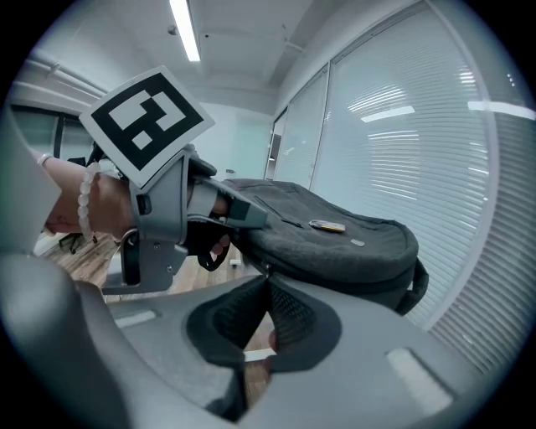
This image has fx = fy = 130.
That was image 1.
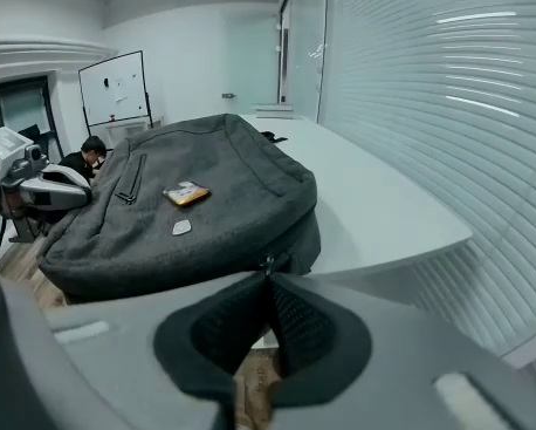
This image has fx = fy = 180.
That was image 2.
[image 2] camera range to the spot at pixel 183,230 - 16.9cm
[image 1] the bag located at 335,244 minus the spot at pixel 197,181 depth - 6.9cm
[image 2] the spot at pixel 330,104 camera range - 72.5cm
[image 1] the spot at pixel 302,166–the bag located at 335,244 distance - 124.6cm
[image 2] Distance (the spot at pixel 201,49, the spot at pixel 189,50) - 21.7cm
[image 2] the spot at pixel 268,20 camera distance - 168.2cm
